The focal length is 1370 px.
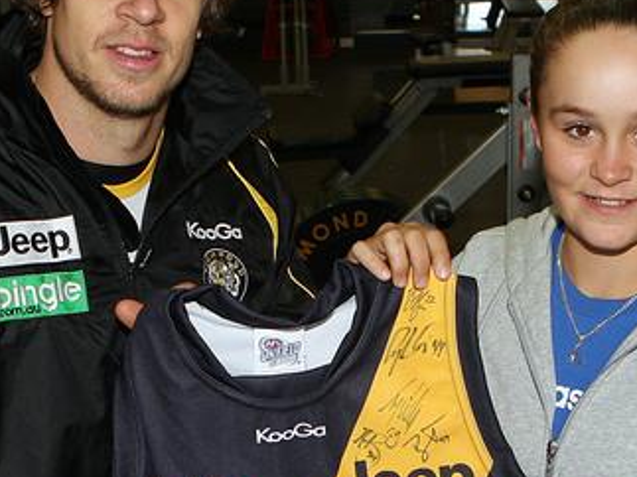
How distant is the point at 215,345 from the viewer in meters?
1.48

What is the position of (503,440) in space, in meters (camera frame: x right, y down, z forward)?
(0.19, 0.21, 1.43)

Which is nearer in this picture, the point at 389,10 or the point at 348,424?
the point at 348,424

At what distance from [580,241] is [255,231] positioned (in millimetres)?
511

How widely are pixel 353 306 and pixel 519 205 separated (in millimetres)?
2447

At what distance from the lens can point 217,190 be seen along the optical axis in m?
1.83

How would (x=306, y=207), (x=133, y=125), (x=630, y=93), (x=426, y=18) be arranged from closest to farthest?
1. (x=630, y=93)
2. (x=133, y=125)
3. (x=306, y=207)
4. (x=426, y=18)

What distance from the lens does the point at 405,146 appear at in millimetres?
8494

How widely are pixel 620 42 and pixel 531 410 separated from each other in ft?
1.31

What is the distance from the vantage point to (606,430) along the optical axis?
140cm

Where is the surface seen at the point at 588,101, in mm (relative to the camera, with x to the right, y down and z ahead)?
(276, -140, 1402)

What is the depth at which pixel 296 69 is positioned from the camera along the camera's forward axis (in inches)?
407

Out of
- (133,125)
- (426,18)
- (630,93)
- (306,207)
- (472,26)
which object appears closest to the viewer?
(630,93)

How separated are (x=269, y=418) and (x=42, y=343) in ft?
0.96

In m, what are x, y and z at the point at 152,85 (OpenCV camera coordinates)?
(-0.20, -0.19, 1.68)

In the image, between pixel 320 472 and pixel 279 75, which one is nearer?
pixel 320 472

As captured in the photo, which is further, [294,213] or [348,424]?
[294,213]

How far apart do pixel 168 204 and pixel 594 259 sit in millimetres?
537

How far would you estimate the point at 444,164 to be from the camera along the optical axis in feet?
25.8

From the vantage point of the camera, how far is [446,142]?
8.59 meters

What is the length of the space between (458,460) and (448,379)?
9 centimetres

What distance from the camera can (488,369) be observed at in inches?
59.7

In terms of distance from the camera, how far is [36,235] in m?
1.60
